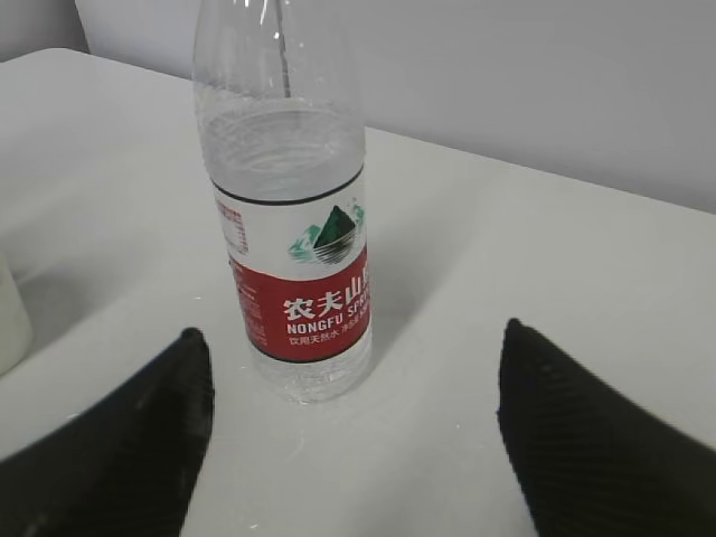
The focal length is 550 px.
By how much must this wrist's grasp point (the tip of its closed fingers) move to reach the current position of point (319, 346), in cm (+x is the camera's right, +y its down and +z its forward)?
(-1.8, 2.0, 13.0)

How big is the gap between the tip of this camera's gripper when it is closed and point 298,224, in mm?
98

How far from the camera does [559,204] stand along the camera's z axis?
0.410 meters

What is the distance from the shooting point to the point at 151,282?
1.190 feet

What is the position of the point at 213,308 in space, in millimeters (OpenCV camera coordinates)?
(-91, 37, 339)

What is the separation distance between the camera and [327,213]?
0.694ft

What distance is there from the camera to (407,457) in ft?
0.831

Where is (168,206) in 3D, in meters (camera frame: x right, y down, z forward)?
(-0.151, -0.033, 0.435)

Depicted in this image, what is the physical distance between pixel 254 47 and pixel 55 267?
275mm

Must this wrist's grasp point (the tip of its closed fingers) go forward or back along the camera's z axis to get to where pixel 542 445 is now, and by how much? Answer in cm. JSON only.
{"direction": "back", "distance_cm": 2.3}

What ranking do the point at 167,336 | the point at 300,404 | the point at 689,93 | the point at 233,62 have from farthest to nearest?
the point at 689,93 > the point at 167,336 > the point at 300,404 > the point at 233,62

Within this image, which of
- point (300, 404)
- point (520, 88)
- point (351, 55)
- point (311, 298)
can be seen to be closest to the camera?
point (311, 298)

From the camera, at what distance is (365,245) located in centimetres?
24.5

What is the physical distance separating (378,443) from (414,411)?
25 mm

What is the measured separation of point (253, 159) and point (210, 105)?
23 mm

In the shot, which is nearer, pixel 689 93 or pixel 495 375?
pixel 495 375

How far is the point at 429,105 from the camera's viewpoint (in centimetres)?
50.7

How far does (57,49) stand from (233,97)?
73.2 centimetres

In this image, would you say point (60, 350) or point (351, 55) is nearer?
point (60, 350)

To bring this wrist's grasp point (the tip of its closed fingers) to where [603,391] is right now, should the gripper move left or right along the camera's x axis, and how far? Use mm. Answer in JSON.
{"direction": "right", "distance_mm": 41}

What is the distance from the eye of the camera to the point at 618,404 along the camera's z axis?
8.7 centimetres

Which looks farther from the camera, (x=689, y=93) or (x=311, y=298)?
(x=689, y=93)

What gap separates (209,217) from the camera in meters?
0.419

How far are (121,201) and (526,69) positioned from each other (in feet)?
1.116

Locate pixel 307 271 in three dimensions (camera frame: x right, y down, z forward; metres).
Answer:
(-0.022, 0.010, 0.224)

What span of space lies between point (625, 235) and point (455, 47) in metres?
0.208

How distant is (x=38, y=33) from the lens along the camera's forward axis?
0.782m
